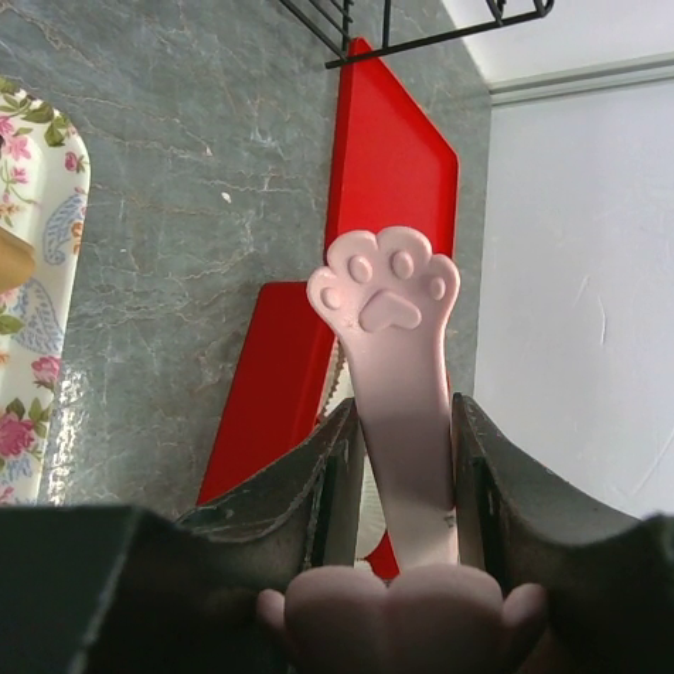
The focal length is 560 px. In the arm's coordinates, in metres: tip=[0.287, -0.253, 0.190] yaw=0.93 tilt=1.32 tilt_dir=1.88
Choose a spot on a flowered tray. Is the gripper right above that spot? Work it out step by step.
Flowered tray: at (6, 336)
Where the gripper would land: (15, 394)
Gap right in the picture ~ -0.001 m
Gap up in the picture ~ 0.023 m
Picture right, in the arm's axes = (cos(yaw), sin(yaw)) = (cos(0.93), sin(0.93)) = (0.598, 0.802)
Picture up, in the arm's axes = (-sin(yaw), cos(yaw)) = (-0.802, 0.598)
Move = gap right * picture right + gap up * picture up = -0.001 * (0.598, 0.802) + 0.023 * (-0.802, 0.598) = (-0.019, 0.013) m
Target = tip + move = (0.287, -0.253) + (-0.019, 0.013) = (0.268, -0.240) m
Length of the move = sqrt((-0.019)**2 + 0.013**2) = 0.023 m
Lined up (within 0.02 m)? 0.023 >= 0.02, so no
